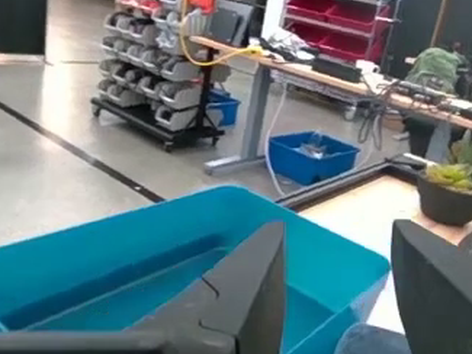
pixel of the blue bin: (x=151, y=277)
